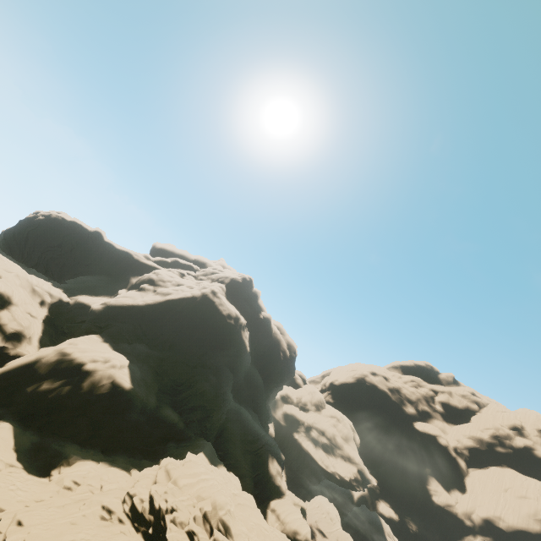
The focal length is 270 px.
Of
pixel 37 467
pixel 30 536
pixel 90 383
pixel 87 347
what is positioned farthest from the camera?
pixel 87 347

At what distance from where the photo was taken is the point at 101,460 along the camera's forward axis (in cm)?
2333

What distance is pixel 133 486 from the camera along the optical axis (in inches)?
851

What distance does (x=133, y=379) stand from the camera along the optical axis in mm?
29984

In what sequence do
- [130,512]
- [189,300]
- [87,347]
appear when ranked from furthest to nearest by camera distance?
1. [189,300]
2. [87,347]
3. [130,512]

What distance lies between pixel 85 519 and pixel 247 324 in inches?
1610

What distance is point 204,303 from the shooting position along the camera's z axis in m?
45.1

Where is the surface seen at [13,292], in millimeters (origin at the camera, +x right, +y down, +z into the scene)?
(-25637, 2239, 27031)

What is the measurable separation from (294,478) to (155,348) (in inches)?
2388

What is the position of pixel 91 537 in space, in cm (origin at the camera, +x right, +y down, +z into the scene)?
(-1065, 1588, 1611)

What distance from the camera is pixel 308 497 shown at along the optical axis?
2940 inches

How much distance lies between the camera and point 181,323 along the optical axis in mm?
41500

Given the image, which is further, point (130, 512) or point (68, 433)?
point (68, 433)

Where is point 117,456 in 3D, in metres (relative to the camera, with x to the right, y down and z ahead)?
(-14.72, 17.80, 25.95)

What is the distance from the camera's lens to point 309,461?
73688mm

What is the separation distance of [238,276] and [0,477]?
1792 inches

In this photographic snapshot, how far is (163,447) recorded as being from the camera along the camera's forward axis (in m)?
30.1

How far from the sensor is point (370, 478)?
68.9 m

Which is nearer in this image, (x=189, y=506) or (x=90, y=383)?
(x=189, y=506)

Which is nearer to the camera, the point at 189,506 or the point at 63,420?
the point at 189,506

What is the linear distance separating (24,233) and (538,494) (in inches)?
5649

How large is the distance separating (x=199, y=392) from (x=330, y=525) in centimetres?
4150

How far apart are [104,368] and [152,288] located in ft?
62.9
